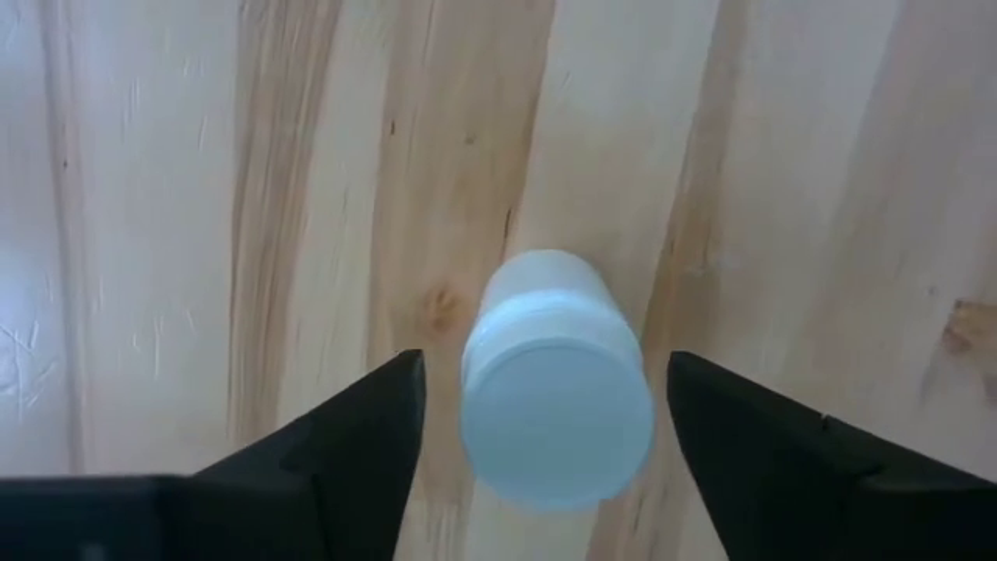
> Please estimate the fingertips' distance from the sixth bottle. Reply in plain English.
2.8 centimeters from the fingertips.
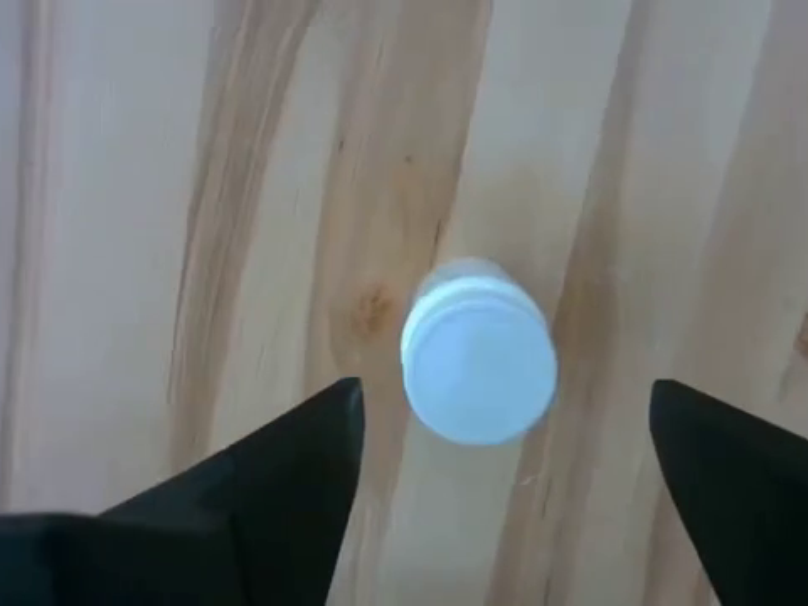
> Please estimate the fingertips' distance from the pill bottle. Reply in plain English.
1.4 centimeters from the fingertips.
